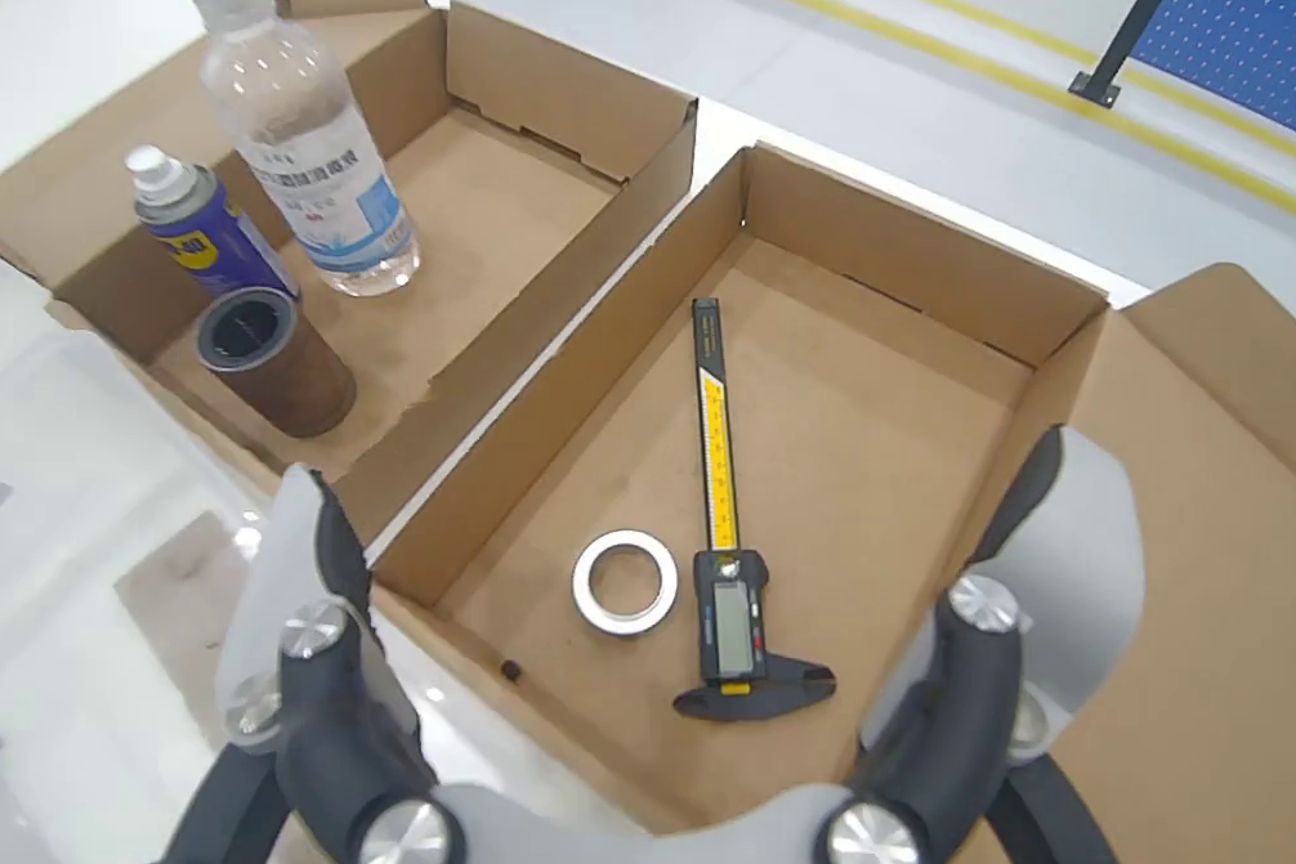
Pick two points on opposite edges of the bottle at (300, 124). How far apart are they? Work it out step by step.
Actual size ≈ 6.2 cm
Endpoints: (241, 154), (353, 98)
Size in pixels = sqrt((353 - 241)^2 + (154 - 98)^2) = 125 px
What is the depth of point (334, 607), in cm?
8.6
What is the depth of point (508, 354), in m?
0.331
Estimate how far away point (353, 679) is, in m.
0.077
